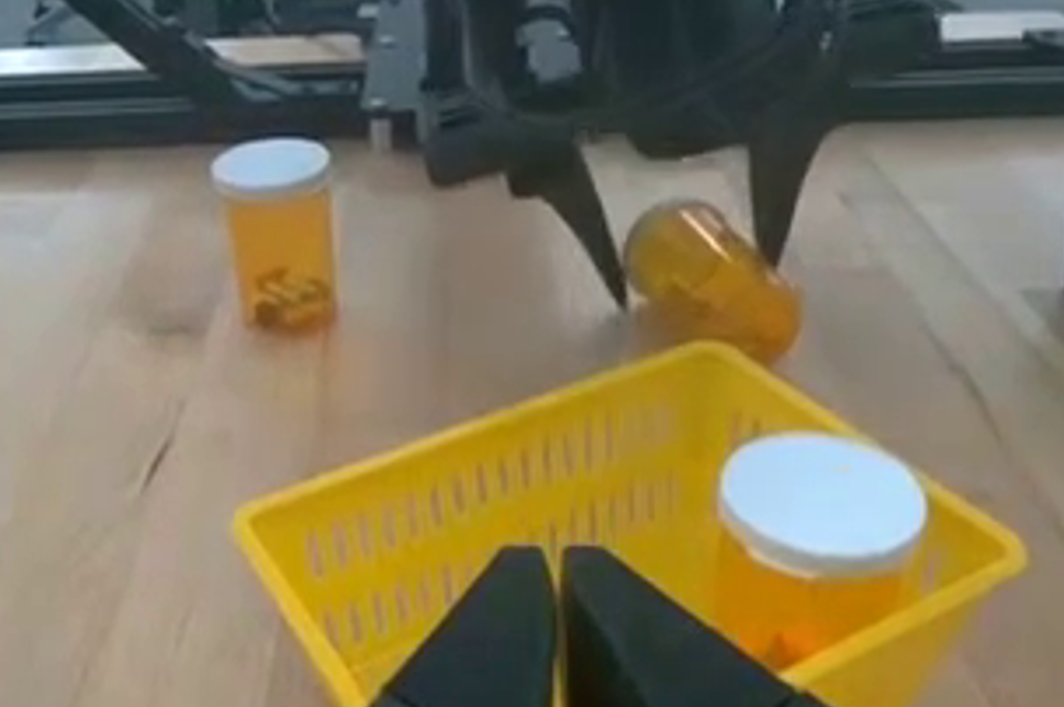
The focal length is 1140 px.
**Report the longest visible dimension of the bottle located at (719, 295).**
approx. 7.3 centimetres

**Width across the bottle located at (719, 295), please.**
approx. 4.4 centimetres

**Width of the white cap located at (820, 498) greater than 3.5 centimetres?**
yep

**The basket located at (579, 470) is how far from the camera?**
approx. 32.5 centimetres

